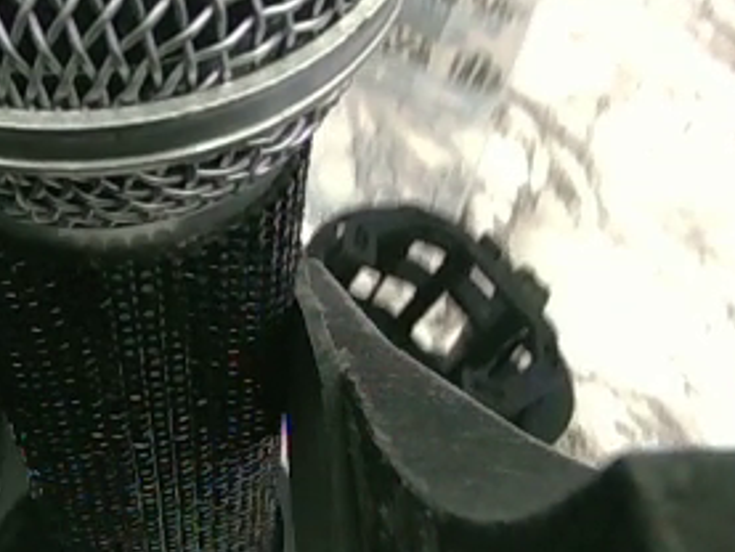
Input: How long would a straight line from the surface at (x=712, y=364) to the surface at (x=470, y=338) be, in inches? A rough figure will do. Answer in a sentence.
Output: The distance separating the surface at (x=712, y=364) and the surface at (x=470, y=338) is roughly 12 in.
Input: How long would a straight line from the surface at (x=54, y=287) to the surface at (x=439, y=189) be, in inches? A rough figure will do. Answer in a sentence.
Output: The distance separating the surface at (x=54, y=287) and the surface at (x=439, y=189) is roughly 22 in.
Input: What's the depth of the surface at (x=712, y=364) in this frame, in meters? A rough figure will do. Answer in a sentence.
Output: The surface at (x=712, y=364) is at a depth of 0.64 m.
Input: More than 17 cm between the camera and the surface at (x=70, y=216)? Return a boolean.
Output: false
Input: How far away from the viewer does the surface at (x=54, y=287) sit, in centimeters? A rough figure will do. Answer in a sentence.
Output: The surface at (x=54, y=287) appears at a camera distance of 10 cm.
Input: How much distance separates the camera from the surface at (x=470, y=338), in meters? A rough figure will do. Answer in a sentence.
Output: The distance between the lens and the surface at (x=470, y=338) is 0.39 m.
